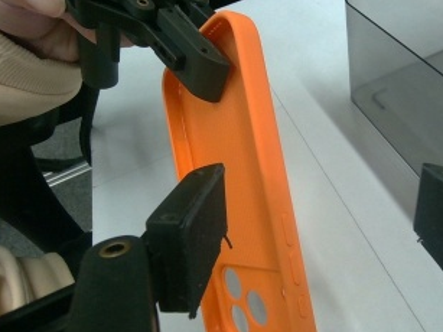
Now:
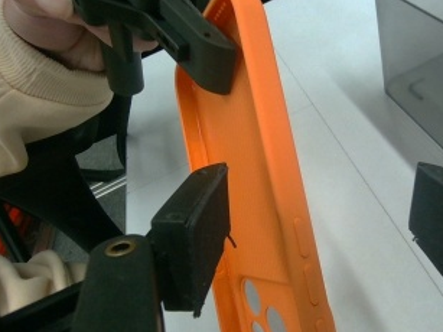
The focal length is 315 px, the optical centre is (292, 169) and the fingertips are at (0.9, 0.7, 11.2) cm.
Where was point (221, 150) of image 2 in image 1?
[207, 151]
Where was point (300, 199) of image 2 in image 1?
[287, 198]
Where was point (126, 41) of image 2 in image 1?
[113, 41]
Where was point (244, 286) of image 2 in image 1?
[225, 273]
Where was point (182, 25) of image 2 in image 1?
[180, 38]
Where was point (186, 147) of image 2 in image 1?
[173, 147]
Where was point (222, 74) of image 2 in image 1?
[215, 85]
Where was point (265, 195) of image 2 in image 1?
[252, 193]
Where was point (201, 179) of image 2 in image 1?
[197, 180]
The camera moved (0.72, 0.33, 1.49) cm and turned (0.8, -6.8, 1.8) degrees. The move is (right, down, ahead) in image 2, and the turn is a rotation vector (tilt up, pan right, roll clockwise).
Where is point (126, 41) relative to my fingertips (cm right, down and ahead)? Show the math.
Same point in image 1: (113, 41)
Lens distortion: small
Without the rotation = (113, 41) rotated by (-0.8, 6.8, -1.8) degrees = (157, 58)
Parallax in x = 157 − 126 = 31 px
Pixels from centre = 157 − 292 = -135 px
Depth = (focal length × move right − pixels from centre × move ahead) ÷ parallax = (315 × 0.72 − (-135) × 1.49) ÷ 31 = (226.8 − (-201.15)) ÷ 31 = 427.95 ÷ 31 = 13.8 cm
Right of the camera = (x − centre x) × depth ÷ focal length = (126 − 292) × 13.8 ÷ 315 = -7.3 cm
Down from the camera = (y − centre y) × depth ÷ focal length = (41 − 169) × 13.8 ÷ 315 = -5.6 cm
From the fingertips = (right, down, depth) − fingertips = (-7.3, -5.6, 13.8) − (0.9, 0.7, 11.2) = (-8.2, -6.3, 2.6) cm
Between the fingers? no
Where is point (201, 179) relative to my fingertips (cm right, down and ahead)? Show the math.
Same point in image 1: (197, 180)
Lens distortion: small
Without the rotation = (197, 180) rotated by (-0.8, 6.8, -1.8) degrees = (237, 186)
Parallax in x = 237 − 201 = 36 px
Pixels from centre = 237 − 292 = -55 px
Depth = (focal length × move right − pixels from centre × move ahead) ÷ parallax = (315 × 0.72 − (-55) × 1.49) ÷ 36 = (226.8 − (-81.95)) ÷ 36 = 308.75 ÷ 36 = 8.6 cm
Right of the camera = (x − centre x) × depth ÷ focal length = (201 − 292) × 8.6 ÷ 315 = -2.5 cm
Down from the camera = (y − centre y) × depth ÷ focal length = (179 − 169) × 8.6 ÷ 315 = 0.3 cm
From the fingertips = (right, down, depth) − fingertips = (-2.5, 0.3, 8.6) − (0.9, 0.7, 11.2) = (-3.4, -0.4, -2.6) cm
Between the fingers? maybe
